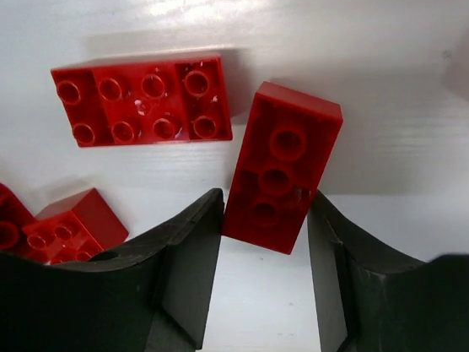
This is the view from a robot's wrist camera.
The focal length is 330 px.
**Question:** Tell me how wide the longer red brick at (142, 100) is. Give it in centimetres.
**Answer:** About 3.1 cm.

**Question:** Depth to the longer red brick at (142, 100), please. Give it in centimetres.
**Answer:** About 12.1 cm.

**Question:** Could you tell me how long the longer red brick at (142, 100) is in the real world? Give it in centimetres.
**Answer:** About 6.2 cm.

